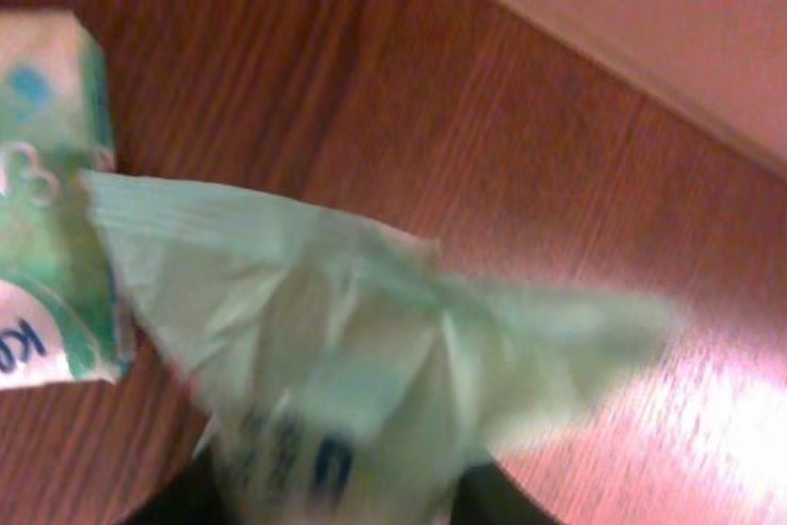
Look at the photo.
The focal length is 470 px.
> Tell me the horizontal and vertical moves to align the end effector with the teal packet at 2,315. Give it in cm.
Left: 6.3 cm and up: 2.5 cm.
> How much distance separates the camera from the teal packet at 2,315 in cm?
About 8.8 cm.
